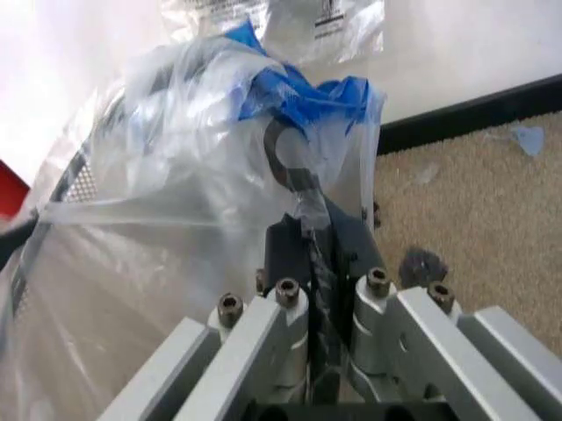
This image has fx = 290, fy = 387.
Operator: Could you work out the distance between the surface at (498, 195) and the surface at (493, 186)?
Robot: Approximately 15 millimetres
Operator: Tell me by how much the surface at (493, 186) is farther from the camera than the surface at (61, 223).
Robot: Approximately 255 millimetres
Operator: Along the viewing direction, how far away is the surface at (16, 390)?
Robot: Approximately 163 millimetres
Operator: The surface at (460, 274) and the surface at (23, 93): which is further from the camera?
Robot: The surface at (23, 93)
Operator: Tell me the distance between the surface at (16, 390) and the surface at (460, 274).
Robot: Approximately 462 millimetres
